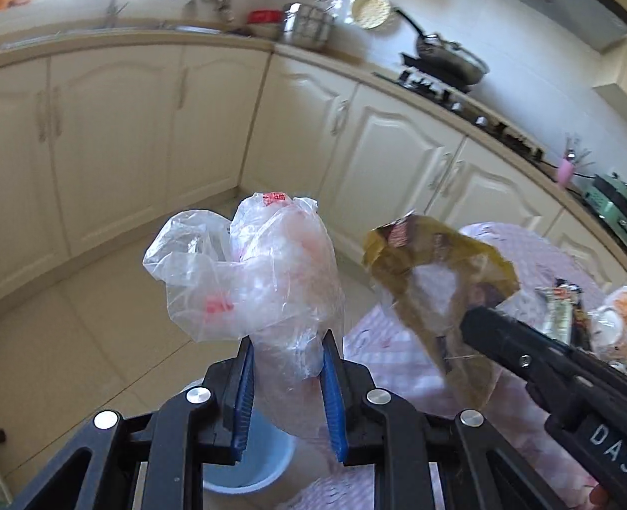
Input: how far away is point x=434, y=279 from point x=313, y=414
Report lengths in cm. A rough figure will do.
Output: The distance is about 8 cm.
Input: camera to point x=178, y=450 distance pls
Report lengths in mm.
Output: 53 mm from the camera.
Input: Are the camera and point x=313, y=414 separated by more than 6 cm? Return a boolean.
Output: True
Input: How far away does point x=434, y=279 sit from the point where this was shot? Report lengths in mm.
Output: That's 135 mm.
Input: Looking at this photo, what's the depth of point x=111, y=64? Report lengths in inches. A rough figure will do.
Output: The camera is 22 in from point x=111, y=64.
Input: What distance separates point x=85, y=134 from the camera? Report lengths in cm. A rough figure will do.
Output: About 63 cm from the camera.
